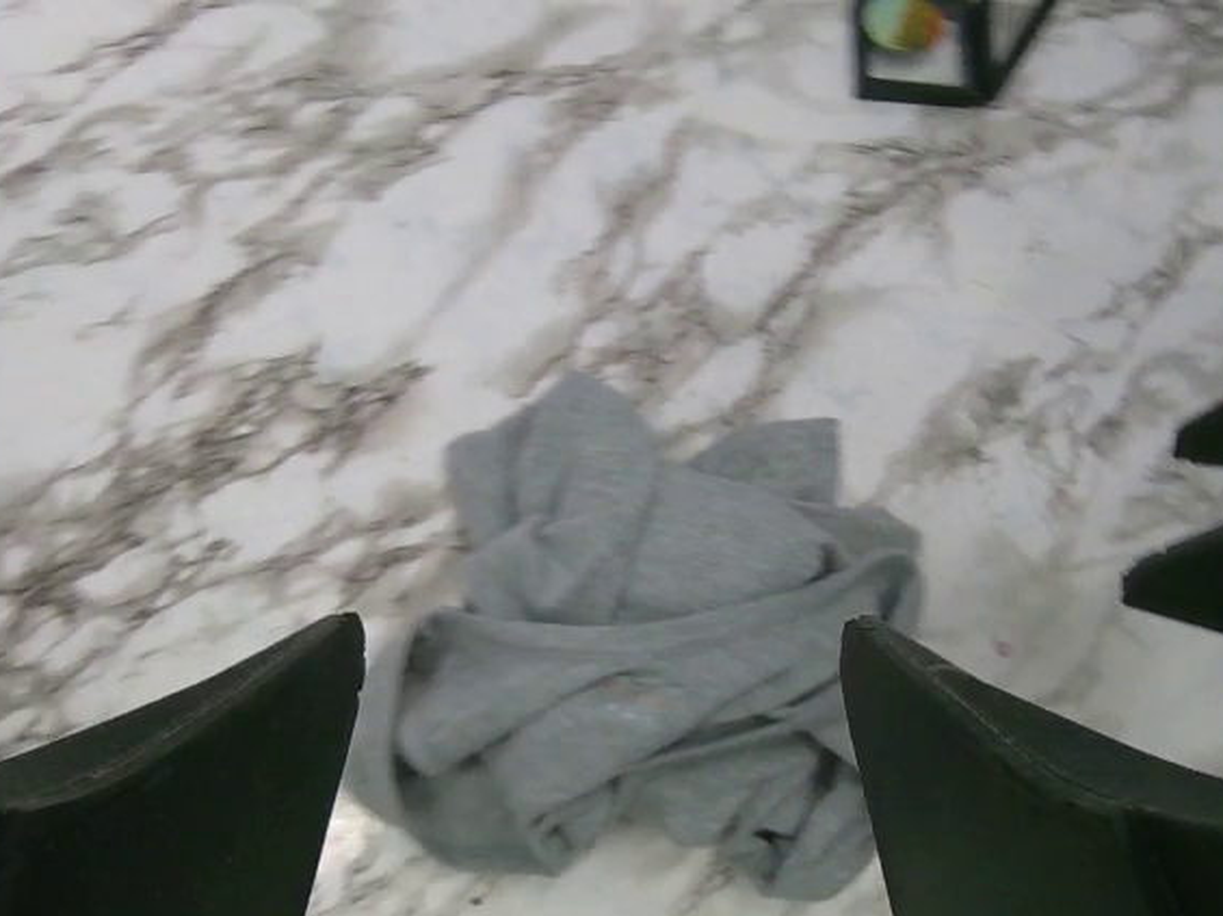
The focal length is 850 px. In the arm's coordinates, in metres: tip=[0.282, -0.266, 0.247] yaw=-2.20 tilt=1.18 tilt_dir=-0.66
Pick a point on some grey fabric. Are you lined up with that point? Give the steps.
Grey fabric: at (633, 665)
Going straight down, the gripper lands at: (584, 717)
Gap right in the image ≈ 0.016 m
Gap up in the image ≈ 0.018 m
Image right, in the arm's axes = (cos(yaw), sin(yaw)) = (cos(-2.20), sin(-2.20)) = (-0.589, -0.808)
Image up, in the arm's axes = (-sin(yaw), cos(yaw)) = (0.808, -0.589)
Move = gap right × image right + gap up × image up = 0.016 × (-0.589, -0.808) + 0.018 × (0.808, -0.589) = (0.005, -0.024) m
New position = tip + move = (0.282, -0.266) + (0.005, -0.024) = (0.287, -0.290) m
Length of the move = √(0.005² + (-0.024)²) = 0.025 m
Lined up (within 0.02 m)? 0.025 ≥ 0.02, so no
